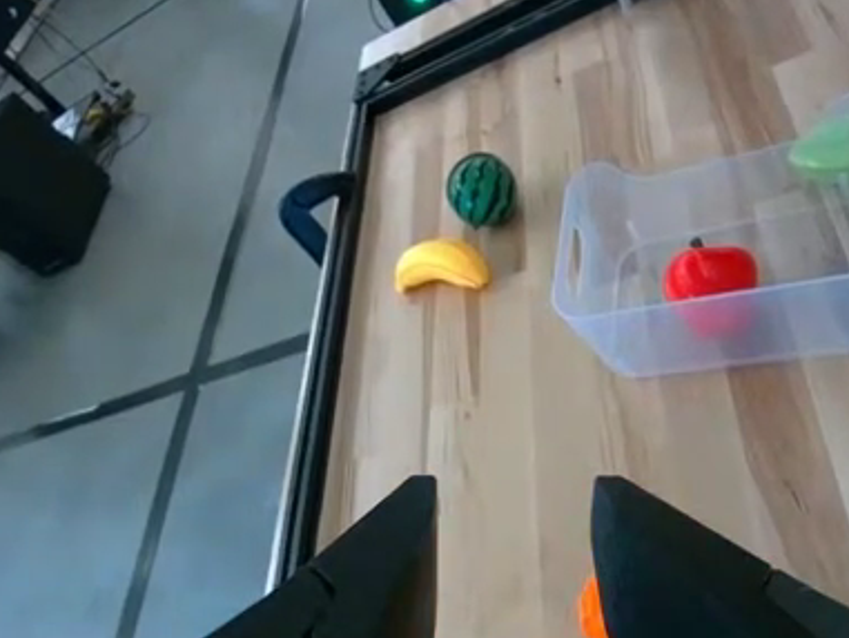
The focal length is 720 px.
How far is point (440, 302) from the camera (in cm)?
63.6
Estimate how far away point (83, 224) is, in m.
3.234
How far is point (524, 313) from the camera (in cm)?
57.9
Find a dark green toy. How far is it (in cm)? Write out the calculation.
Pixel: (480, 181)
Opposite edges: (482, 152), (482, 226)
Apparent span = 226 - 152 = 74 px
True span ≈ 6.2 cm
Depth = focal length · true span / apparent span = 720 · 6.2 / 74 = 60.3 cm
